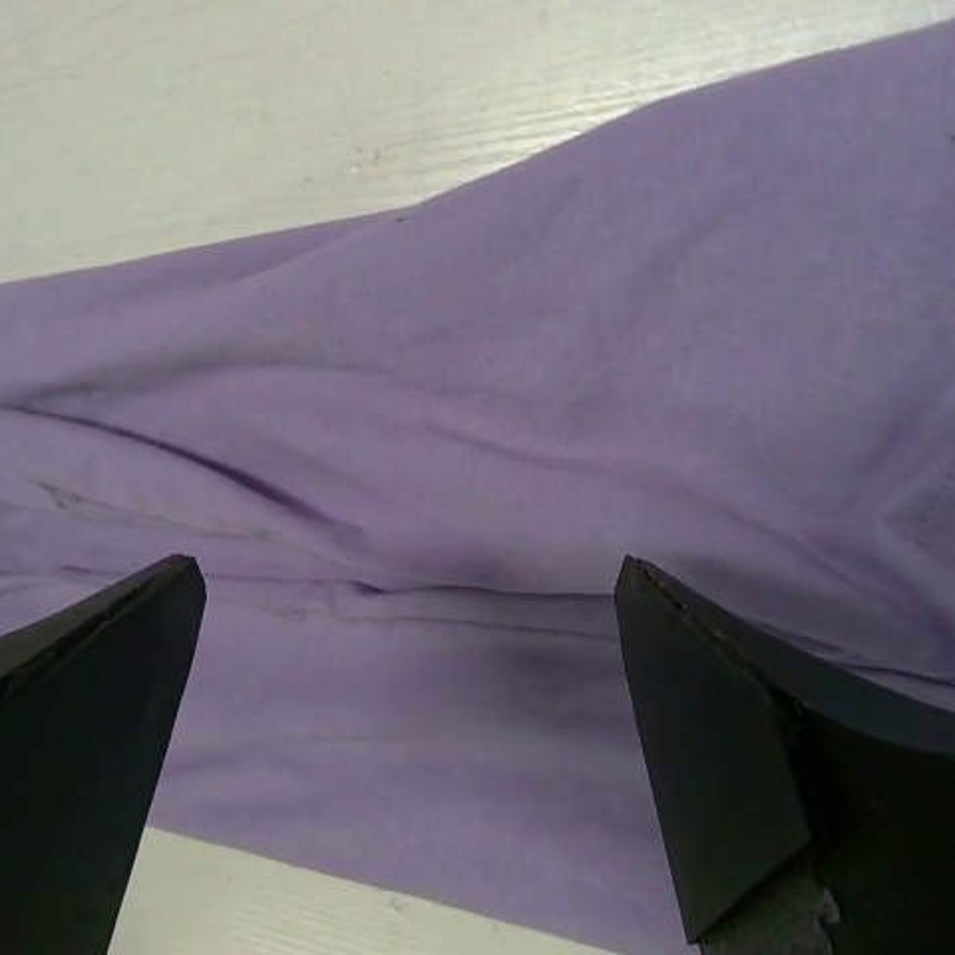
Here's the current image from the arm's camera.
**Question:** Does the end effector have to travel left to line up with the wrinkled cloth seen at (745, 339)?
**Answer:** No.

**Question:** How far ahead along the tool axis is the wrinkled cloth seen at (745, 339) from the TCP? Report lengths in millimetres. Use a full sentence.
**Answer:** Ignoring sideways offset, the wrinkled cloth seen at (745, 339) is ahead of the fingertips along the approach axis by 58 millimetres.

